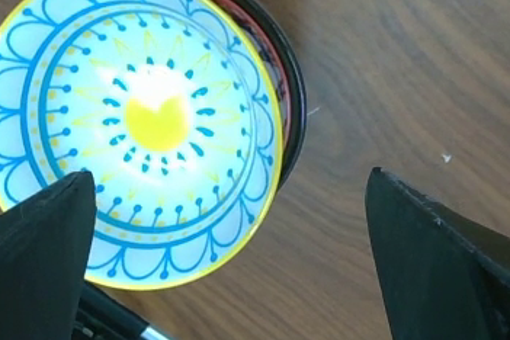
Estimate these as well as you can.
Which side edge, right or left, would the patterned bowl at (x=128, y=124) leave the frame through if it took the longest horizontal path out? right
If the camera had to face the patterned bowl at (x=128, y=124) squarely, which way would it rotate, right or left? left
